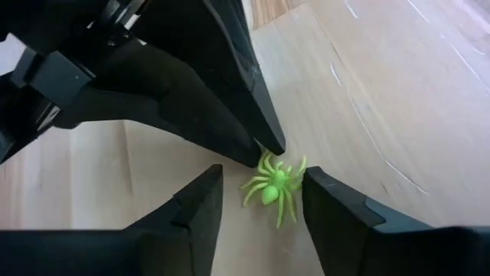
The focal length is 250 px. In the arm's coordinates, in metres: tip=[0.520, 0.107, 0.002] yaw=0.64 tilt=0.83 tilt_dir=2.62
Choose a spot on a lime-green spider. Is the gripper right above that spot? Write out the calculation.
Lime-green spider: pixel (279, 183)
Going straight down, the gripper lands at: (267, 179)
Error right in the picture ≈ 0.006 m
Error up in the picture ≈ -0.003 m
Picture right, in the arm's axes = (cos(yaw), sin(yaw)) = (cos(0.64), sin(0.64)) = (0.802, 0.597)
Picture up, in the arm's axes = (-sin(yaw), cos(yaw)) = (-0.597, 0.802)
Move = error right · picture right + error up · picture up = 0.006 · (0.802, 0.597) + (-0.003) · (-0.597, 0.802) = (0.007, 0.001) m
New position = tip + move = (0.520, 0.107) + (0.007, 0.001) = (0.527, 0.108) m
Length of the move = √(0.007² + 0.001²) = 0.007 m
Lined up (within 0.02 m)? 0.007 < 0.02, so yes
